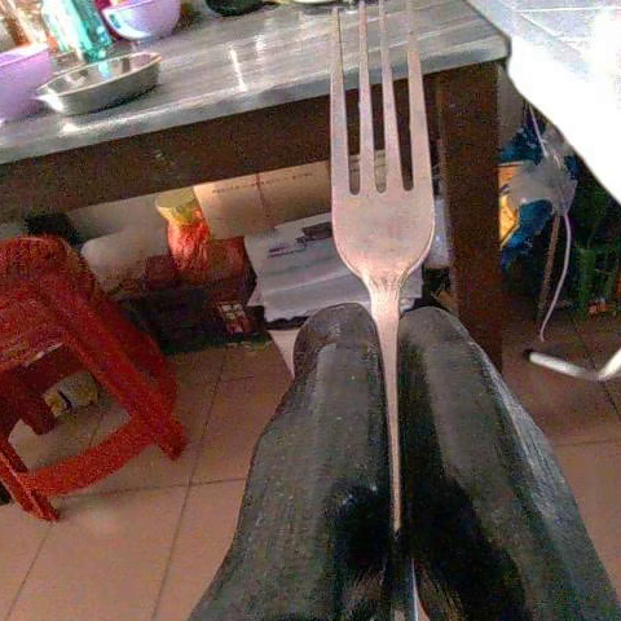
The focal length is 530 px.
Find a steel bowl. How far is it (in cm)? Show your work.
Pixel: (141, 70)
Edge pixels: (44, 102), (158, 67)
Size in the image = √((158 − 44)² + (102 − 67)²) = 119 px
Physical size ≈ 13.6 cm
Depth = focal length × physical size / size in the image = 530 × 13.6 / 119 = 60.6 cm
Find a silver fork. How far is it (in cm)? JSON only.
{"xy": [382, 229], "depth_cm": 11.6}
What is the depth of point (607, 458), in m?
0.91
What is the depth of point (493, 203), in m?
0.62
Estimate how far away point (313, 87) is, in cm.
51.8
